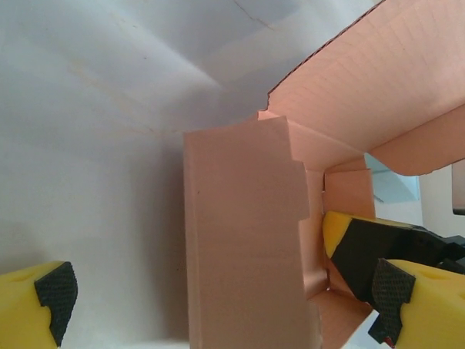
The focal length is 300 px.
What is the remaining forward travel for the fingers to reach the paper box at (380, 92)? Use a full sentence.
To be level with the paper box, the gripper must still advance 0.079 m.
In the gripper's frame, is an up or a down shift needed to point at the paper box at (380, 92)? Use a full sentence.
For pointing at the paper box at (380, 92), the required vertical shift in the gripper's own frame is up.
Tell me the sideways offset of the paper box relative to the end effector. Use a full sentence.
The horizontal offset in the image from the tool tip to the paper box is 0.077 m right.
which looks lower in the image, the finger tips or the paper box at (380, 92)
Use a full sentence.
In the image, the finger tips appear lower than the paper box at (380, 92).
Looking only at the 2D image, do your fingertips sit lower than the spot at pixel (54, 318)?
No.
